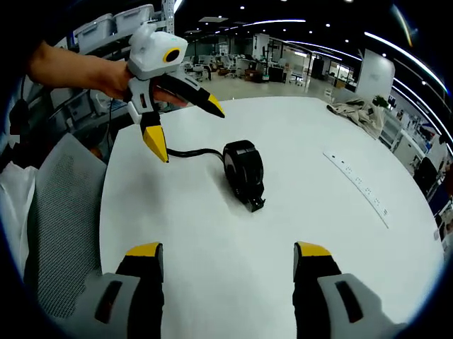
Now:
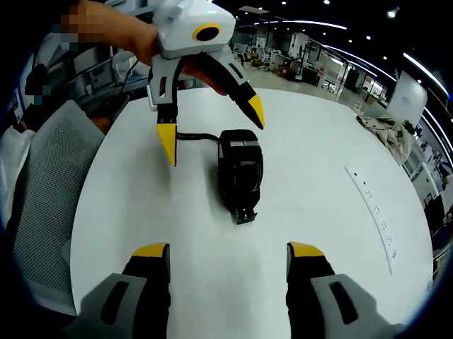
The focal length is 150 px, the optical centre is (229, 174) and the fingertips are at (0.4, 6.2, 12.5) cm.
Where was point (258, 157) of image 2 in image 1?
[258, 158]
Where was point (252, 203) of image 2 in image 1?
[259, 192]
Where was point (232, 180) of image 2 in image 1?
[244, 178]
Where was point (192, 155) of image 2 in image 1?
[197, 168]
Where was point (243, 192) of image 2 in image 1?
[252, 186]
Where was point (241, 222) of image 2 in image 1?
[254, 209]
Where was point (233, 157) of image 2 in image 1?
[241, 161]
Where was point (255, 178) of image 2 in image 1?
[259, 174]
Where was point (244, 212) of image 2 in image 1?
[255, 202]
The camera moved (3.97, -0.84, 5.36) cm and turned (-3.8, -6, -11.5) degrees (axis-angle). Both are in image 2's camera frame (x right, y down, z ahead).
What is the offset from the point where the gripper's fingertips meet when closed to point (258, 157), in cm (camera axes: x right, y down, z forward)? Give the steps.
In image 1: (258, 158)
Lens distortion: small
With the camera's turn undone = (258, 158) rotated by (3.8, 6, 11.5) degrees = (279, 155)
Parallax in x = 279 - 258 = 21 px
Pixels from centre = 279 - 229 = 50 px
Depth = (focal length * move right - pixels from centre * move ahead) / parallax = (150 * 3.97 - 50 * 5.36) / 21 = (595.5 - 268) / 21 = 327.5 / 21 = 15.6 cm
Right of the camera ~ 3.1 cm
Down from the camera ~ -1.9 cm
From the fingertips = (right, down, depth) - fingertips = (3.1, -1.9, 15.6) - (0.4, 6.2, 12.5) = (2.7, -8.1, 3.1) cm
Between the fingers? no
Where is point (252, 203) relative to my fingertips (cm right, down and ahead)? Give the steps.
In image 1: (259, 192)
Lens distortion: small
With the camera's turn undone = (259, 192) rotated by (3.8, 6, 11.5) degrees = (272, 190)
Parallax in x = 272 - 252 = 20 px
Pixels from centre = 272 - 229 = 43 px
Depth = (focal length * move right - pixels from centre * move ahead) / parallax = (150 * 3.97 - 43 * 5.36) / 20 = (595.5 - 230.48) / 20 = 365.02 / 20 = 18.3 cm
Right of the camera = (x - centre x) * depth / focal length = (252 - 229) * 18.3 / 150 = 2.8 cm
Down from the camera = (y - centre y) * depth / focal length = (203 - 174) * 18.3 / 150 = 3.5 cm
From the fingertips = (right, down, depth) - fingertips = (2.8, 3.5, 18.3) - (0.4, 6.2, 12.5) = (2.4, -2.7, 5.8) cm
Between the fingers? no
